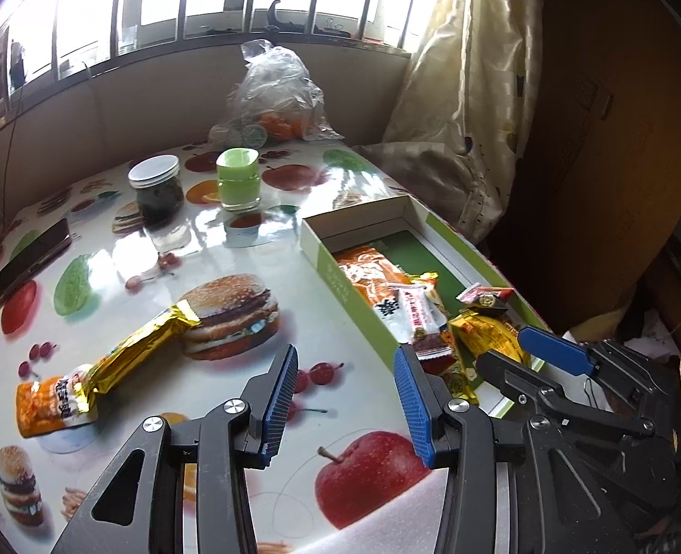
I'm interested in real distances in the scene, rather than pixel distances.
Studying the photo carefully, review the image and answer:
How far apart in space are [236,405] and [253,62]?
48.8cm

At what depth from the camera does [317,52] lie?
48.8 cm

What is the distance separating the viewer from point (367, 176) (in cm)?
42.0

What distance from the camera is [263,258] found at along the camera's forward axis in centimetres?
27.7

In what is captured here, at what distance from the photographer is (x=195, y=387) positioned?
179 millimetres

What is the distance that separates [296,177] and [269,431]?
0.381m

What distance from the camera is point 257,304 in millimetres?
239

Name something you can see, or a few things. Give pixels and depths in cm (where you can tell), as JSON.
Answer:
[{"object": "phone", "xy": [32, 256]}, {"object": "plastic bag", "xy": [272, 105], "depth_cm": 40.4}, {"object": "green jar", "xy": [238, 178], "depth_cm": 29.5}, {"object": "dark jar", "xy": [155, 188], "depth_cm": 27.6}, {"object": "box", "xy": [341, 284], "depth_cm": 23.5}]

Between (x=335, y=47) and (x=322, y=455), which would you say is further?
(x=335, y=47)

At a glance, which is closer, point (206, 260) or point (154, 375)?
point (154, 375)

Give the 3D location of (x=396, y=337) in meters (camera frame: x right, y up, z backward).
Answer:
(0.042, -0.046, -0.206)

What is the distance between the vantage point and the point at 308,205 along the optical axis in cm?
35.0

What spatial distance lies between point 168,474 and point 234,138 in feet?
1.658

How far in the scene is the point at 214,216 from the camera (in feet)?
1.028

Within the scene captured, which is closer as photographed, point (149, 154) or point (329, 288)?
point (329, 288)

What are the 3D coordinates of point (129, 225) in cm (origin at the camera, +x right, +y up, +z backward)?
(-27.0, 6.7, -28.3)

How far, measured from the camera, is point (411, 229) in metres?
0.339

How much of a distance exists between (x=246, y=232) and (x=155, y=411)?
20.8 cm
